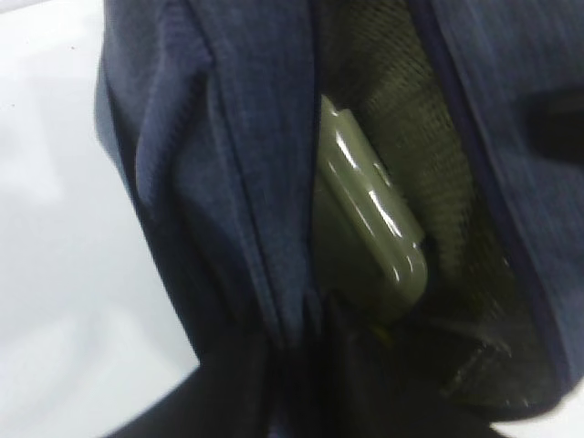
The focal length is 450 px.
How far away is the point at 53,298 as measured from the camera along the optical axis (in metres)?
0.26

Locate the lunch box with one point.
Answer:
(369,228)

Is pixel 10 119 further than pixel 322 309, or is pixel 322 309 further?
pixel 10 119

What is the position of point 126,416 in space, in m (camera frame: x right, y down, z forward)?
(-0.087, 0.111, 0.237)

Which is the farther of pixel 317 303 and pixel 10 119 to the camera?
pixel 10 119

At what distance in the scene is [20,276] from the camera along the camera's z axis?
26.0cm

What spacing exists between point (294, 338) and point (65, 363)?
20.1cm

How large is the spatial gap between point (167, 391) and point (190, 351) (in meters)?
0.02

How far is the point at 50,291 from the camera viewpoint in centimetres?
25.9

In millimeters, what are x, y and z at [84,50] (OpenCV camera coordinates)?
(-160, -118, 349)

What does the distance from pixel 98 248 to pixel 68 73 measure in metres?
0.14

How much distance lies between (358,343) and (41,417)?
8.42 inches

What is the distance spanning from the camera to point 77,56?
13.60 inches

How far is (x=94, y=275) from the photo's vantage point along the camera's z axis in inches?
10.54

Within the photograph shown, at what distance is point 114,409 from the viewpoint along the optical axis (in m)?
0.24

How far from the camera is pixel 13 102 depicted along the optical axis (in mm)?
314

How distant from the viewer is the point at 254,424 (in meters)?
0.07
